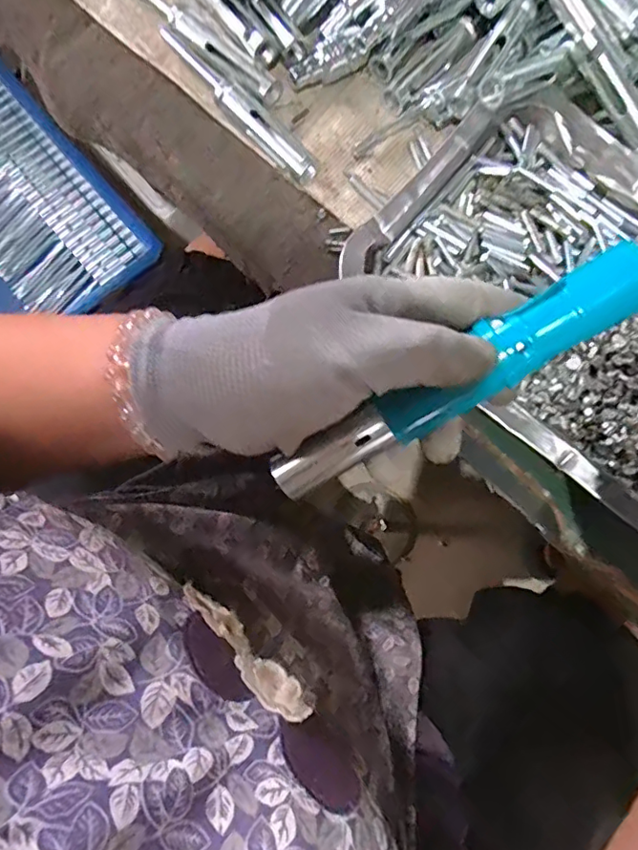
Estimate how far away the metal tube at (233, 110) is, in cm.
33.4
